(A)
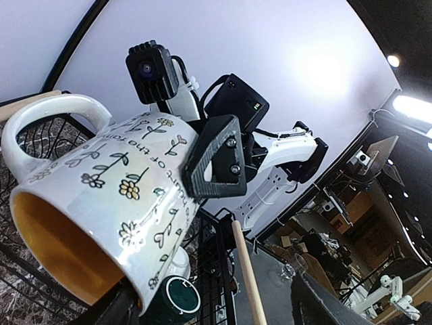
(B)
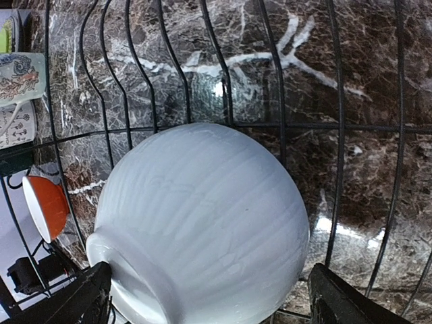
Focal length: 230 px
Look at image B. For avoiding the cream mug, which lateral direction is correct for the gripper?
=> Right
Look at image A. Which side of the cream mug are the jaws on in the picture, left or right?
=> Right
